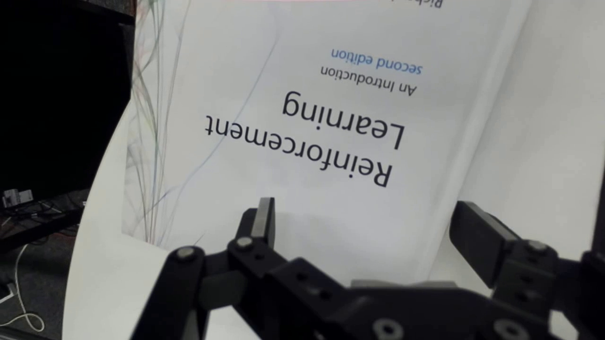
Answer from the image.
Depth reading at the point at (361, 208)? 7.1 inches.
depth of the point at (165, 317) It's roughly 3.2 inches from the lens.
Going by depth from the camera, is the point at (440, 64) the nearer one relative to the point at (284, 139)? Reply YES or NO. YES.
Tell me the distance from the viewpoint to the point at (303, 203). The depth is 7.5 inches.
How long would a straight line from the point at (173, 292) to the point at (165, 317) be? 0.4 inches
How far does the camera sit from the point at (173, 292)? The camera is 3.5 inches from the point at (173, 292).
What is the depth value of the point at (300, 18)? About 7.1 inches.
